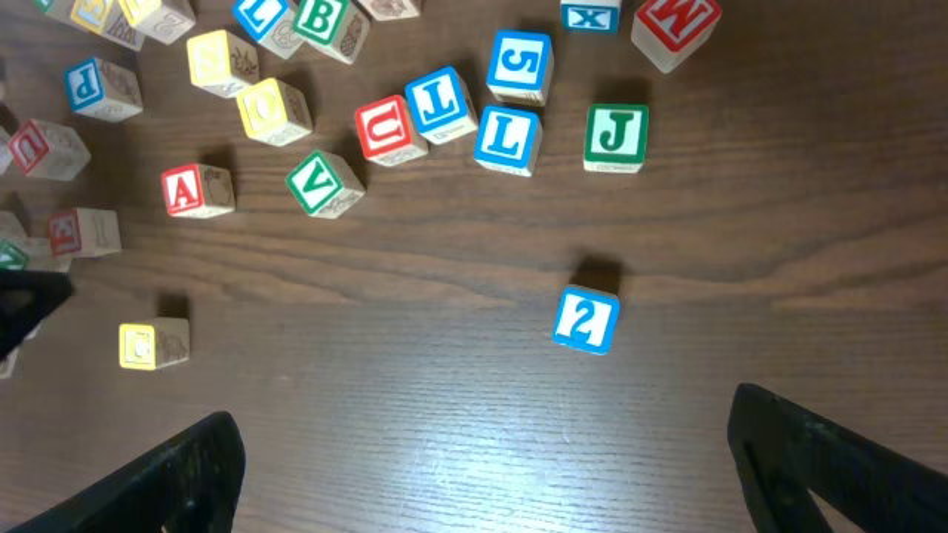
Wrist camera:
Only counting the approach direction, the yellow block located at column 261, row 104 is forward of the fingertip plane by 9.2 inches.
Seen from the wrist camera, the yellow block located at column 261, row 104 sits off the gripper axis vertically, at 1.5 inches up.
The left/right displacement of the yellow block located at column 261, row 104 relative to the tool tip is 5.1 inches left.
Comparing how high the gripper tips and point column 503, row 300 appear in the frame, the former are lower.
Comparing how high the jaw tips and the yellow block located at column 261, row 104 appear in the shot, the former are lower.
